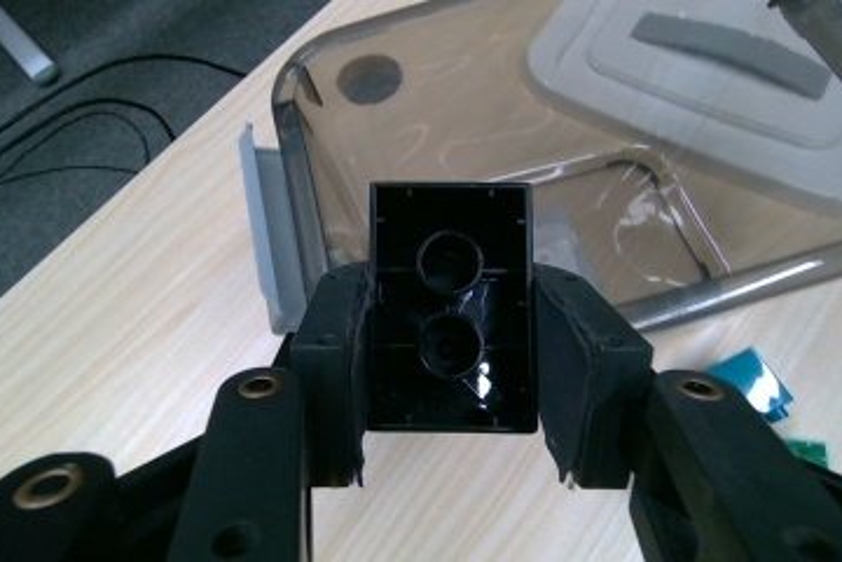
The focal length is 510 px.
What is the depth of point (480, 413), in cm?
9.7
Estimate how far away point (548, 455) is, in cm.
26.5
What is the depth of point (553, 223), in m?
0.31
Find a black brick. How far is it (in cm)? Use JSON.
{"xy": [450, 307], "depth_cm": 10.0}
